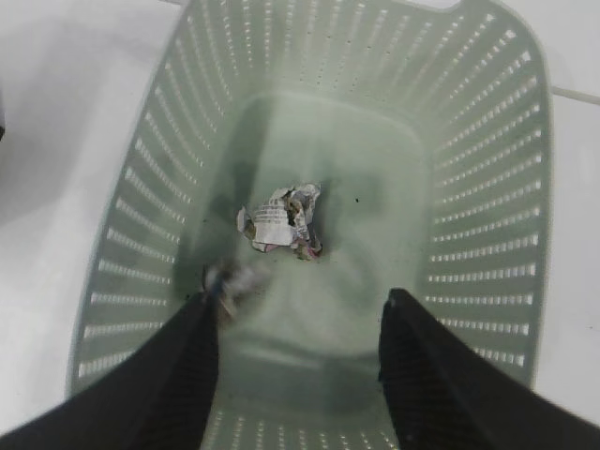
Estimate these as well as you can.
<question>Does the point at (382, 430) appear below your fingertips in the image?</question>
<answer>Yes.</answer>
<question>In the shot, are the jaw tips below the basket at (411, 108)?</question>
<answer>Yes.</answer>
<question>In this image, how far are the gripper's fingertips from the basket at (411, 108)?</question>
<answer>Roughly 17.6 centimetres.</answer>
